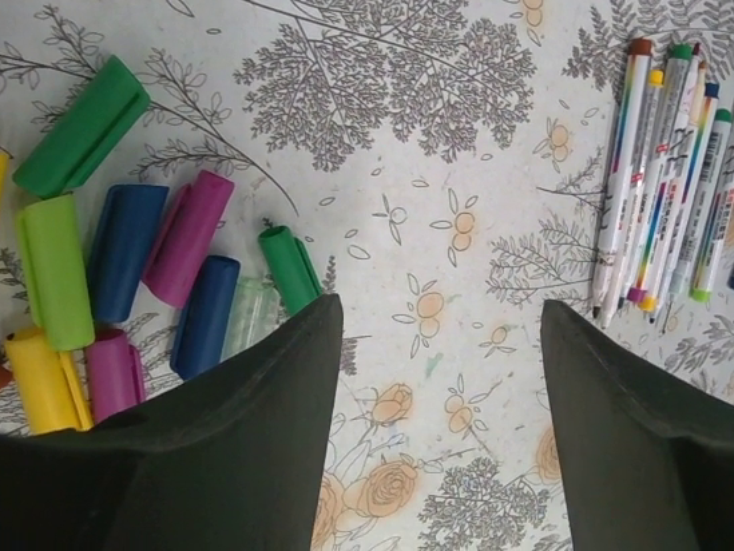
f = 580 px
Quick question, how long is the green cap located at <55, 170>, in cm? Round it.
4
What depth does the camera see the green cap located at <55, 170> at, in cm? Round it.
15
